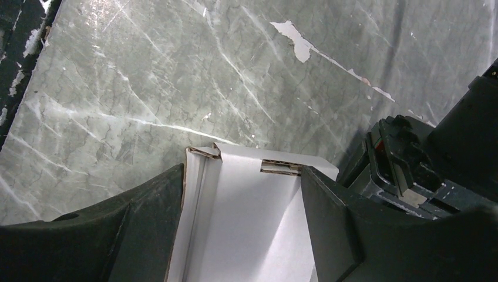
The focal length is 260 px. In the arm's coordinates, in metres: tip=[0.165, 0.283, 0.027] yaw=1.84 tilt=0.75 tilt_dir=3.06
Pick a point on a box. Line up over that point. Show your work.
Box: at (242, 242)
Going straight down, the gripper lands at: (243, 171)
Offset right in the picture ≈ -0.003 m
Offset up in the picture ≈ -0.040 m
Picture right, in the arm's axes = (cos(yaw), sin(yaw)) = (cos(1.84), sin(1.84)) = (-0.266, 0.964)
Picture up, in the arm's axes = (-sin(yaw), cos(yaw)) = (-0.964, -0.266)
Move = offset right · picture right + offset up · picture up = -0.003 · (-0.266, 0.964) + (-0.040) · (-0.964, -0.266) = (0.039, 0.008) m
Target = tip + move = (0.165, 0.283) + (0.039, 0.008) = (0.204, 0.291) m
Distance to move = √(0.039² + 0.008²) = 0.040 m
Lined up before the move (within 0.02 m)? 0.040 ≥ 0.02, so no
